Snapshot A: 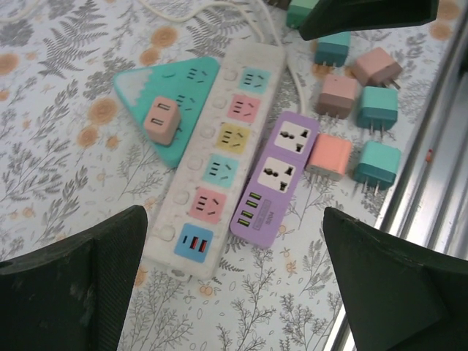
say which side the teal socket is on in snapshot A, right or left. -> Right
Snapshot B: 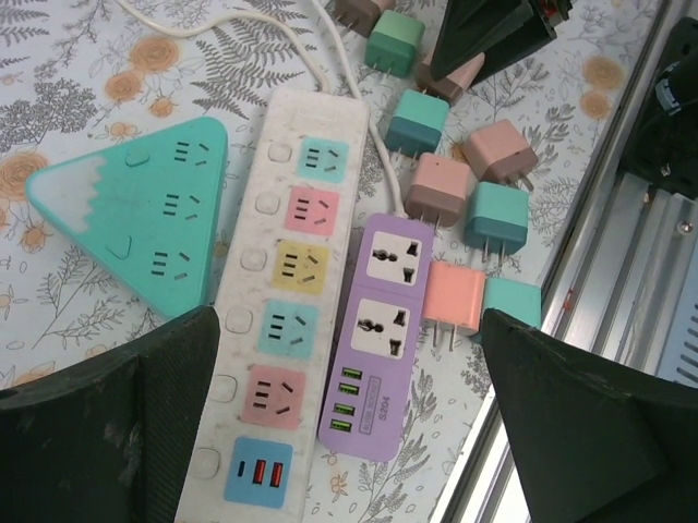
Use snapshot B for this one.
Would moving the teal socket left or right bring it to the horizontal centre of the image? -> Left
